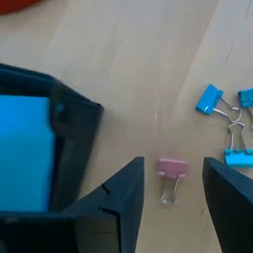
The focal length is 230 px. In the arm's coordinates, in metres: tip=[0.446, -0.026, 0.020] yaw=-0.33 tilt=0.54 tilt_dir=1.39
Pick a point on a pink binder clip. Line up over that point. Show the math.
Pink binder clip: at (171, 168)
Spot straight below the gripper: (168, 168)
Offset right in the image ≈ 0.002 m
Offset up in the image ≈ 0.000 m
Image right, in the arm's axes = (cos(yaw), sin(yaw)) = (cos(-0.33), sin(-0.33)) = (0.946, -0.324)
Image up, in the arm's axes = (-sin(yaw), cos(yaw)) = (0.324, 0.946)
Move = offset right × image right + offset up × image up = 0.002 × (0.946, -0.324) + 0.000 × (0.324, 0.946) = (0.002, -0.001) m
Goal = tip + move = (0.446, -0.026) + (0.002, -0.001) = (0.448, -0.027) m
Distance to move = √(0.002² + (-0.001)²) = 0.002 m
Lined up to begin with (within 0.02 m)? 0.002 < 0.02, so yes
